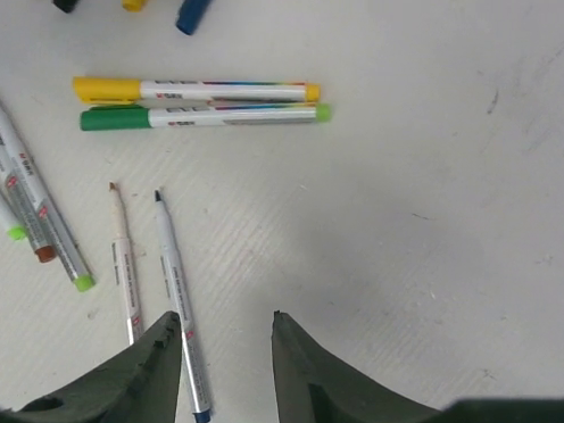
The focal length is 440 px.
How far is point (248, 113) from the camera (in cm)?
23.9
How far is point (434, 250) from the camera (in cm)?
23.4
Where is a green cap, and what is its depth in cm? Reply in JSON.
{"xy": [101, 118], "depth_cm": 25.2}
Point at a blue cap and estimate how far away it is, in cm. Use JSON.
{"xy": [192, 17], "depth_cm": 24.4}
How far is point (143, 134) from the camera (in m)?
0.258
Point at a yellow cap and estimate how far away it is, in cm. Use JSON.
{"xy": [91, 90], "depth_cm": 25.3}
